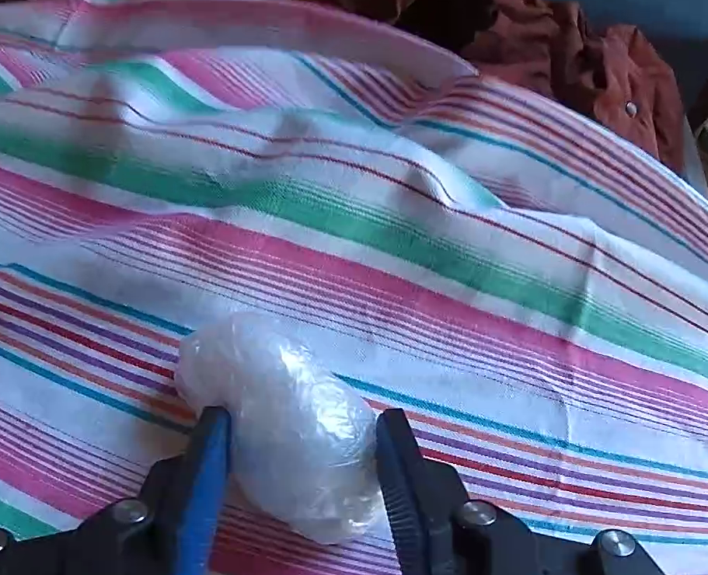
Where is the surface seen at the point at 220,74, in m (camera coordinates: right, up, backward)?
(-0.054, 0.089, -0.179)

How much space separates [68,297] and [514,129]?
0.181m

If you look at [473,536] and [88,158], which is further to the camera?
[88,158]

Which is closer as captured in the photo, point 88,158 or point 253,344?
point 253,344

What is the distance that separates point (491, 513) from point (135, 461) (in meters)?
0.106

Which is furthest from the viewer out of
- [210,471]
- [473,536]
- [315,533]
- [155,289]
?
[155,289]

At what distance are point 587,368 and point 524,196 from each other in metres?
0.072

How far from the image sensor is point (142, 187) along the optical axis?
0.502 ft

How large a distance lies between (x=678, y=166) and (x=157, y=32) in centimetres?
49.5

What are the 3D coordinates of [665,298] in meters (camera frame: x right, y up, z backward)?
(0.144, -0.004, -0.186)

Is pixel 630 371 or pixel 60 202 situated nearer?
pixel 60 202

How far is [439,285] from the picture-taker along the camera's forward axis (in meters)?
0.166

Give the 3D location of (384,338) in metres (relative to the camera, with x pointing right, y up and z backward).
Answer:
(0.010, -0.017, -0.159)

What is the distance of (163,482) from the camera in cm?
8.3

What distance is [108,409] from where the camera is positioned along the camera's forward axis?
13.2cm

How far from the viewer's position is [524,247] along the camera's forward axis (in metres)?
0.167

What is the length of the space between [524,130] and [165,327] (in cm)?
15.9

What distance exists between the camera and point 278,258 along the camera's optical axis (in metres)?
0.153

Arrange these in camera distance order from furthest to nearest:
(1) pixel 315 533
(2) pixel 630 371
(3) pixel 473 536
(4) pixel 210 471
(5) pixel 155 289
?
(2) pixel 630 371, (5) pixel 155 289, (1) pixel 315 533, (4) pixel 210 471, (3) pixel 473 536

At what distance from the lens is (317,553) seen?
13.0 cm

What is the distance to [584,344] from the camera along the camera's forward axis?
6.87 inches

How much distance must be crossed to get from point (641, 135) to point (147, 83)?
11.39 inches

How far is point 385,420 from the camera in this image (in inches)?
4.47
